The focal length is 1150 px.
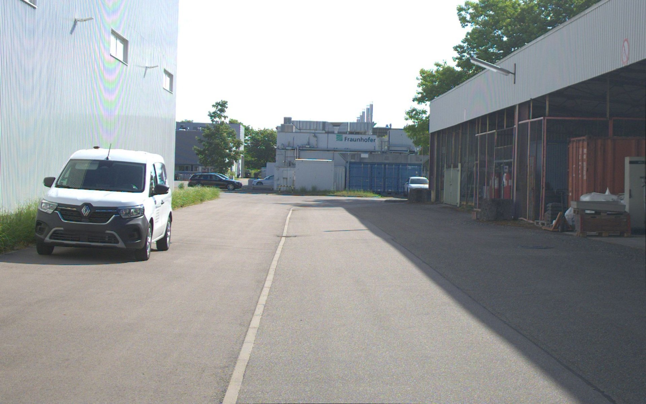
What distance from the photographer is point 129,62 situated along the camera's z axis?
44731 mm

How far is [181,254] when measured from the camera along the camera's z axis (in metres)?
20.8

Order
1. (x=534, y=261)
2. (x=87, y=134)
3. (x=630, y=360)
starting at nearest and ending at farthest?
(x=630, y=360), (x=534, y=261), (x=87, y=134)

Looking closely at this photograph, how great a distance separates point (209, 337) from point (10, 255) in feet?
25.6

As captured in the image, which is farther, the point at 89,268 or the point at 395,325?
the point at 89,268

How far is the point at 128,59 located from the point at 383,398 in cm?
3785

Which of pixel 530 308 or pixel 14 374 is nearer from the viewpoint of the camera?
pixel 14 374

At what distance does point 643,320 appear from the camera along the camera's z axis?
12071 mm

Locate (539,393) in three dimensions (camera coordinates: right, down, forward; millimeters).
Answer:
(1532, 1359, 8067)

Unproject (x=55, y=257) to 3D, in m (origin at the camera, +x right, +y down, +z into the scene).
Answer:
(-4.26, 0.94, 18.47)

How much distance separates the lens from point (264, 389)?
8581 millimetres

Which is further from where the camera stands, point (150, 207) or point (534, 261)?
point (534, 261)

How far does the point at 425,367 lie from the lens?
9.21 m

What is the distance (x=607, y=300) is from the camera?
14.0 metres

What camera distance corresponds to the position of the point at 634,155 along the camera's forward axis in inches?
1254

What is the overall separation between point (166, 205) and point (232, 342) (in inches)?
364

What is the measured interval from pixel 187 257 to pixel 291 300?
6.10 meters

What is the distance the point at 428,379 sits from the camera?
8775 mm

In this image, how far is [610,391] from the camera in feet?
26.6

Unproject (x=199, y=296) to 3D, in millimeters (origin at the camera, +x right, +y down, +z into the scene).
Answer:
(-1489, 1205, 14143)

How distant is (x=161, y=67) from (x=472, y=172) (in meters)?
15.3

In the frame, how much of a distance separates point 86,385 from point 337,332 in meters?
3.76

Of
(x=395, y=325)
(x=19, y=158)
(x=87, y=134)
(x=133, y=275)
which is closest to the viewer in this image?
(x=395, y=325)
